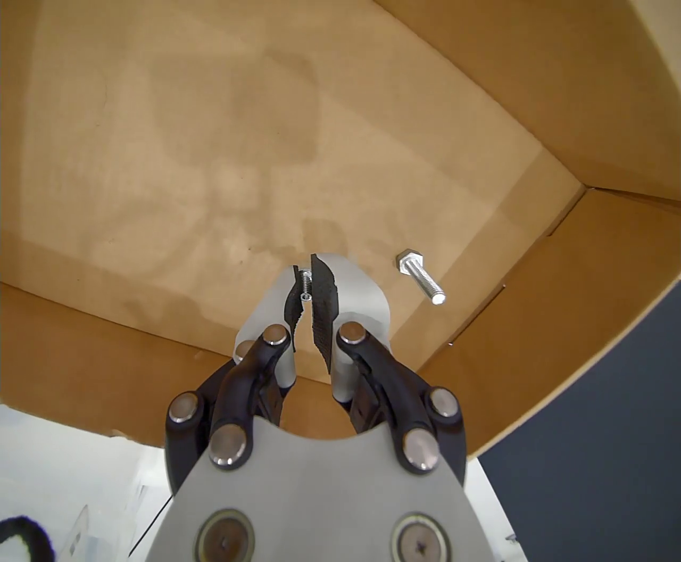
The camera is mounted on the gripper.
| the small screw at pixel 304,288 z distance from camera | 12.7 centimeters |
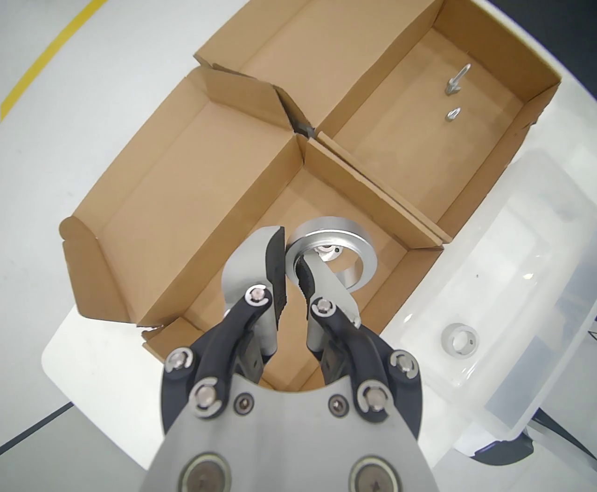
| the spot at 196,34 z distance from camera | 105.9 centimeters |
